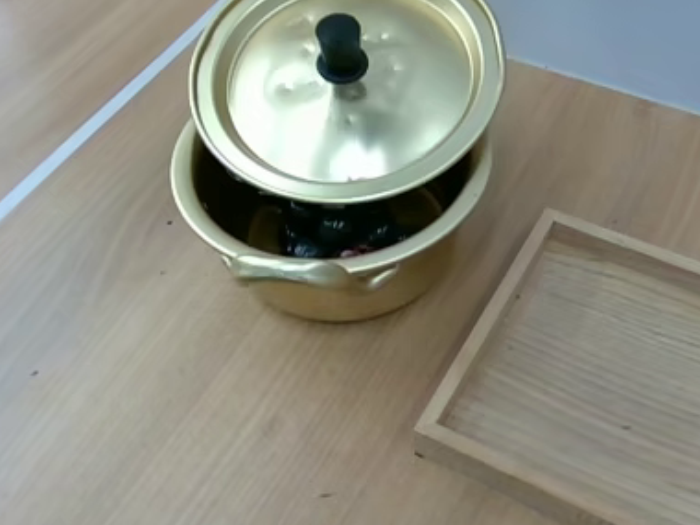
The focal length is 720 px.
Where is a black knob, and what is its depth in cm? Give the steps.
Pixel: (341, 65)
Edge pixels: (339, 13), (343, 83)
Apparent size = √((343 − 339)² + (83 − 13)²) = 70 px
Real size ≈ 3.3 cm
Distance = focal length × real size ÷ apparent size = 720 × 3.3 ÷ 70 = 33.9 cm
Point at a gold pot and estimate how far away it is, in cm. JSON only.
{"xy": [341, 290], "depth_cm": 34.2}
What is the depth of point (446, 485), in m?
0.349
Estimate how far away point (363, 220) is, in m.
0.374
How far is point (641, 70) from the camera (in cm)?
48.1
